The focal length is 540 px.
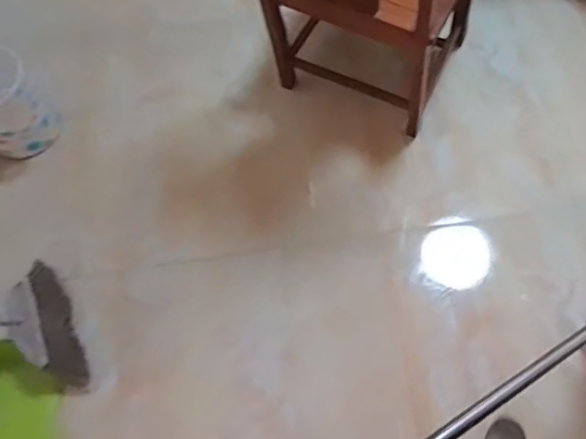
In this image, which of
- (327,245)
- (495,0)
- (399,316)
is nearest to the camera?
(399,316)

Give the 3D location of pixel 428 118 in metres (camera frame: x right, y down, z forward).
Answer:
(0.404, -0.303, 1.547)

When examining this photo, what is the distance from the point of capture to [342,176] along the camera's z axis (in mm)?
1528

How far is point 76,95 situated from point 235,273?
2.145 feet

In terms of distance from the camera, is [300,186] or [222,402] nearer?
[222,402]

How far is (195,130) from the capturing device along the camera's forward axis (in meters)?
1.64

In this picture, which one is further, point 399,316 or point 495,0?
point 495,0

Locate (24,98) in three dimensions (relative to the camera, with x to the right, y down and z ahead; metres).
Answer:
(-0.646, -0.311, 1.517)

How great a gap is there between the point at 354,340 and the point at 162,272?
0.53 m

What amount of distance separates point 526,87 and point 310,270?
0.87m

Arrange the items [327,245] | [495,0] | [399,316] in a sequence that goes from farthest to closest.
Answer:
[495,0], [327,245], [399,316]

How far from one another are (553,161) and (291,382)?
0.92 m

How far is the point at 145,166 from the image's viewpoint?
1.61 metres

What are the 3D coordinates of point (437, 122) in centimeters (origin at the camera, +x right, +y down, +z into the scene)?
(42.6, -28.7, 153.5)

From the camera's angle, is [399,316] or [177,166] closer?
[399,316]

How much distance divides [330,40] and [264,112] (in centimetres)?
28.8

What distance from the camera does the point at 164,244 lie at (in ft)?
5.10

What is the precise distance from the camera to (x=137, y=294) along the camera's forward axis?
1.50 m

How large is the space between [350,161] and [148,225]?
56.5 cm

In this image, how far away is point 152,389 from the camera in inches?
54.20

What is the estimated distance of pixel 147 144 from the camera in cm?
162.6

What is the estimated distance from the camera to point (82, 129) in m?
1.63

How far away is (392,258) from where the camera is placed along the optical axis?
1.41 metres
